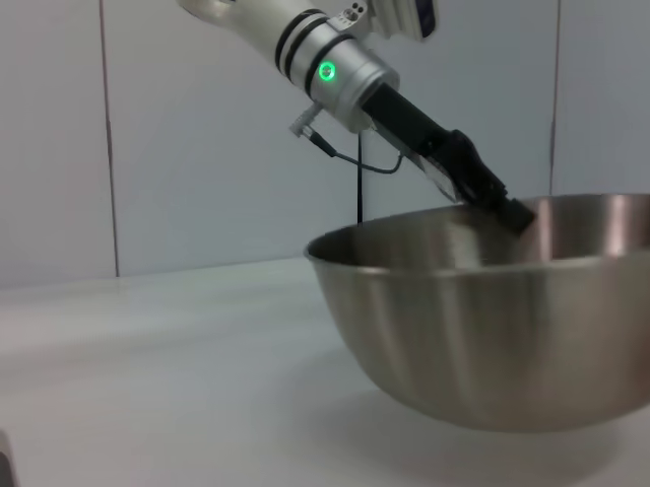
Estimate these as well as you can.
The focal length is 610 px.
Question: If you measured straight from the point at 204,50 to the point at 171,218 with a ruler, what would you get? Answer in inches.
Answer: about 9.4 in

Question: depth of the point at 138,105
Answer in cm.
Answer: about 81.7 cm

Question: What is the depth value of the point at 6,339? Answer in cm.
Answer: about 57.1 cm

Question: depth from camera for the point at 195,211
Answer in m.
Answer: about 0.876 m

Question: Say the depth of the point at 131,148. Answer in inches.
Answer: about 32.2 in

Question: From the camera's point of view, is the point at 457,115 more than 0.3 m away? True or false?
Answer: true

